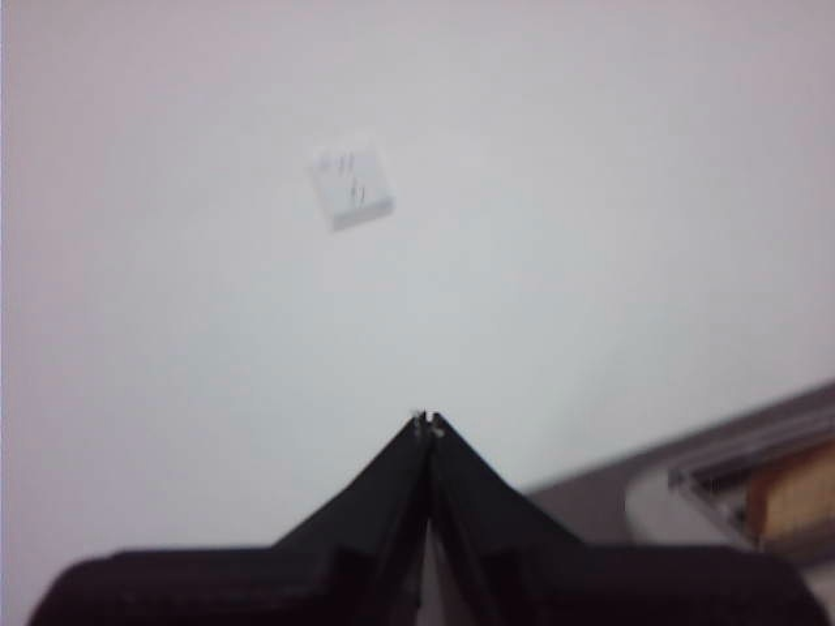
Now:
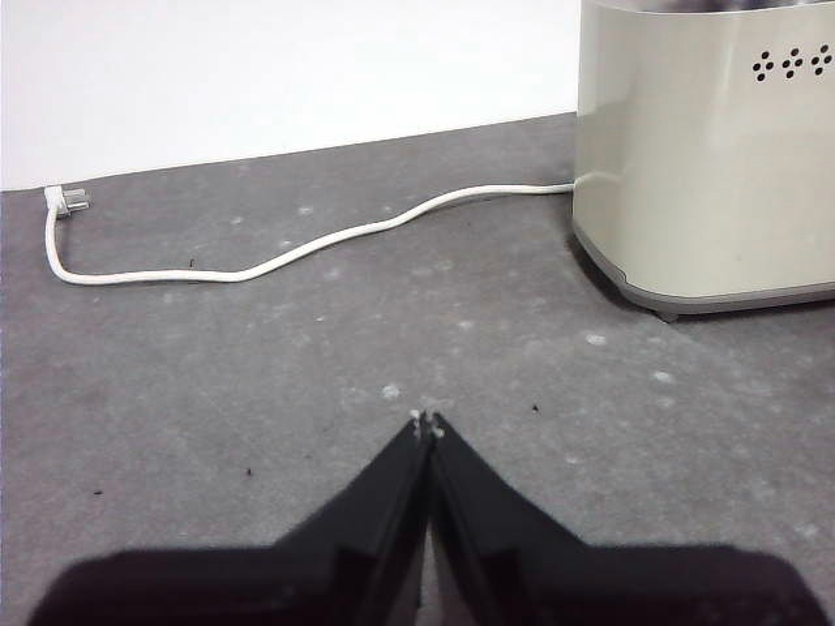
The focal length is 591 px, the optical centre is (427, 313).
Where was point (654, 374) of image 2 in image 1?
out of view
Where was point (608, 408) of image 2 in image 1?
out of view
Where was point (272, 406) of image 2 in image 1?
out of view
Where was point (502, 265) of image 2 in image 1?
out of view
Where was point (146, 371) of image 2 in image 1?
out of view
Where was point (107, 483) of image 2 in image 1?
out of view
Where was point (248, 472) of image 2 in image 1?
out of view
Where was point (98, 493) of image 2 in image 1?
out of view
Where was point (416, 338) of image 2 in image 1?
out of view
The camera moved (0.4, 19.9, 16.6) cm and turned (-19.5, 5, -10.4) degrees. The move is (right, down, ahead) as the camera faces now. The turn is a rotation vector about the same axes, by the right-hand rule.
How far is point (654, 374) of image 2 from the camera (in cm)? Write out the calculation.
Match in image 1: out of view, so can't triangulate
Depth by eye ~ 32.0 cm
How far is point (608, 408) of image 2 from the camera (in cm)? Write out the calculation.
Match in image 1: out of view, so can't triangulate
Depth by eye ~ 30.2 cm
